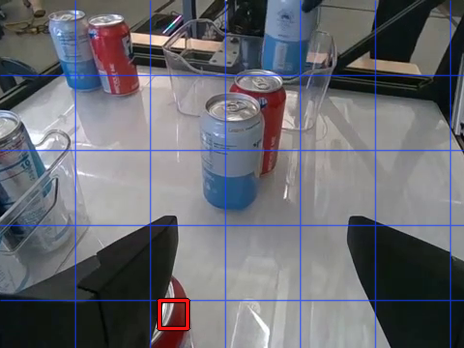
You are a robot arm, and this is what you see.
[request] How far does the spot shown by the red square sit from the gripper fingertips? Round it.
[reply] 0.08 metres
